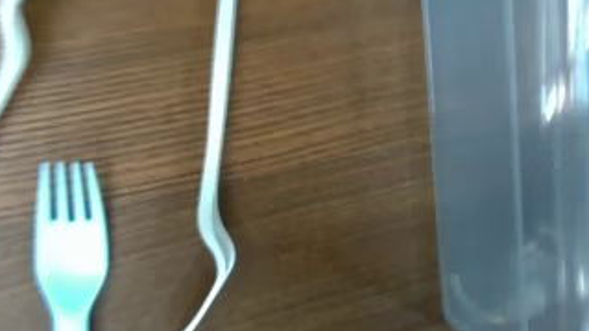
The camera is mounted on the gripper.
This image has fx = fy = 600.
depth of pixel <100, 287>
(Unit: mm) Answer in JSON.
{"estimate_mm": 224}

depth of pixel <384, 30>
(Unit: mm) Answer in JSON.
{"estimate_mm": 240}

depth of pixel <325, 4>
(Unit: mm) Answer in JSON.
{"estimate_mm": 233}

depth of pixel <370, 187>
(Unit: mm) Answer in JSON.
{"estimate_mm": 245}

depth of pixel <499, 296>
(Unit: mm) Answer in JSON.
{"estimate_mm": 263}

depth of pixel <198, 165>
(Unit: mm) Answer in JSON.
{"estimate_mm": 229}

